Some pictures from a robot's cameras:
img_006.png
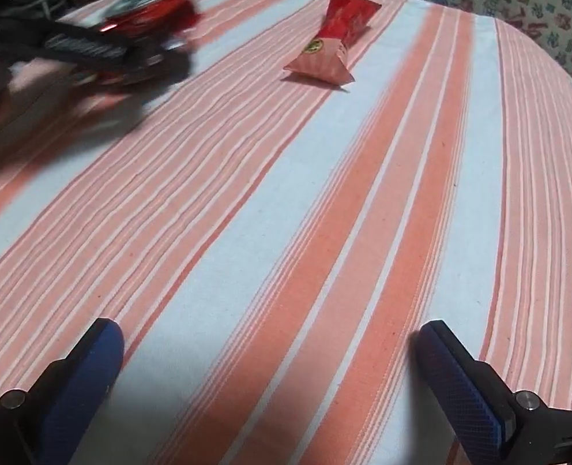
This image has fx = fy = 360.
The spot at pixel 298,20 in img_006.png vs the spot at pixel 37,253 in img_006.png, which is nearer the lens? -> That would be the spot at pixel 37,253 in img_006.png.
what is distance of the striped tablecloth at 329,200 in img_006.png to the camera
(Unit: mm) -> I'd estimate 148 millimetres.
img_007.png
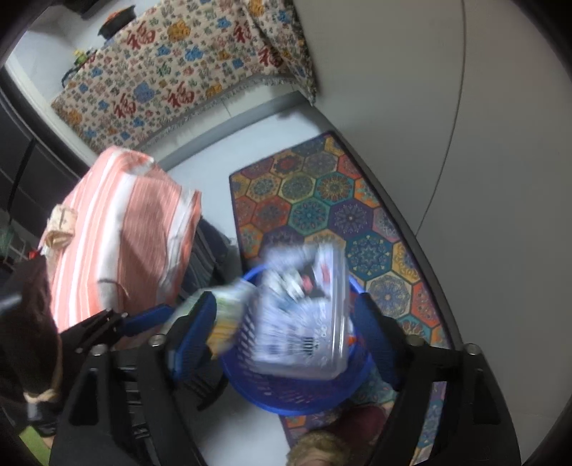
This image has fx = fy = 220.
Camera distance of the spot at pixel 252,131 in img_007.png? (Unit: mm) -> Estimated at 1031 millimetres.
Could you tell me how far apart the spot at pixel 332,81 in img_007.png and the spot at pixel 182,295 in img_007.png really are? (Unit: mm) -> Around 649 millimetres, point to point.
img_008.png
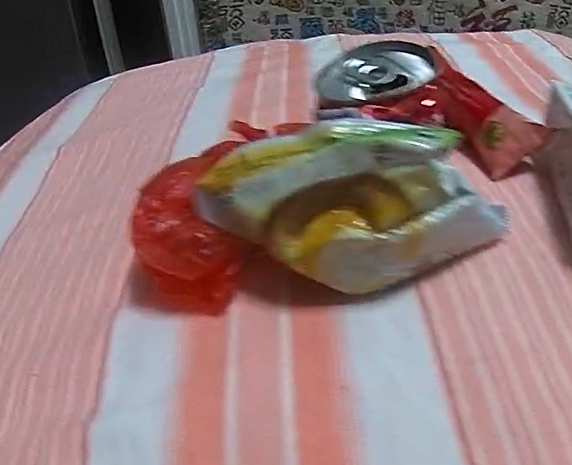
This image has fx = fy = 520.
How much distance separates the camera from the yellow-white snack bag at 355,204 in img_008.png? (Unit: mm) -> 170 millimetres.
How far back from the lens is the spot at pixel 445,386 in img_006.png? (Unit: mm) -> It's about 88 millimetres away.
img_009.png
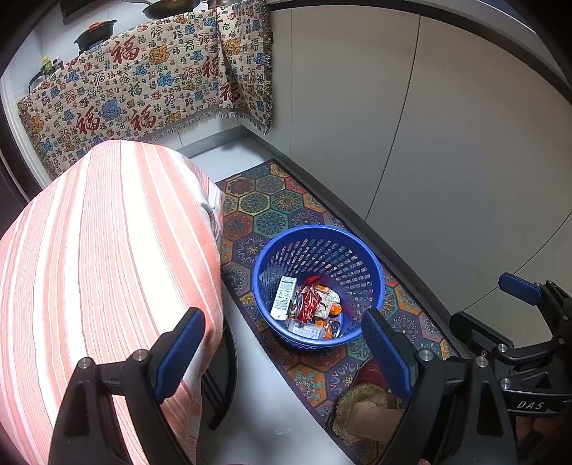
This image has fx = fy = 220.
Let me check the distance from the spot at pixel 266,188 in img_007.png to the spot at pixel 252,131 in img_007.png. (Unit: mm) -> Estimated: 433 millimetres.
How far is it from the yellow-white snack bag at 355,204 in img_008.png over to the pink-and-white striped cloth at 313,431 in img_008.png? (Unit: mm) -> 75 millimetres
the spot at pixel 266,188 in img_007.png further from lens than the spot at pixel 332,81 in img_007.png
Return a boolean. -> True
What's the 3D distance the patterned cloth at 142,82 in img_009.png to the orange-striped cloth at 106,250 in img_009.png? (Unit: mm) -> Approximately 926 millimetres.
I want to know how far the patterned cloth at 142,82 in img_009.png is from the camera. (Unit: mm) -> That's 591 millimetres.
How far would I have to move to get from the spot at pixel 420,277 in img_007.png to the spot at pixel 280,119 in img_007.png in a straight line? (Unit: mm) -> ~942 millimetres
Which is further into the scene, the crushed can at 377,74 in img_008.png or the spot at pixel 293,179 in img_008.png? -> It's the crushed can at 377,74 in img_008.png.
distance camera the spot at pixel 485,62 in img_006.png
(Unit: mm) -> About 243 millimetres from the camera.
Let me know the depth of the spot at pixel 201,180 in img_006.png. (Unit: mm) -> About 154 millimetres.
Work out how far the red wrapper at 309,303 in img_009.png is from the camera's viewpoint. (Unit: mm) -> Estimated at 499 millimetres.
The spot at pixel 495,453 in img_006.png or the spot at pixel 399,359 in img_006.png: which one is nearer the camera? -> The spot at pixel 495,453 in img_006.png is nearer.
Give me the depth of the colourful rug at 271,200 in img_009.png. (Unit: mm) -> That's 881 millimetres.
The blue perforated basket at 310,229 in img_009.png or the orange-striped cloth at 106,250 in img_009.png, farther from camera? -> The blue perforated basket is further.
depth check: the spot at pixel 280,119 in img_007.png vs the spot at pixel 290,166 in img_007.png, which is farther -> The spot at pixel 280,119 in img_007.png sits farther back.
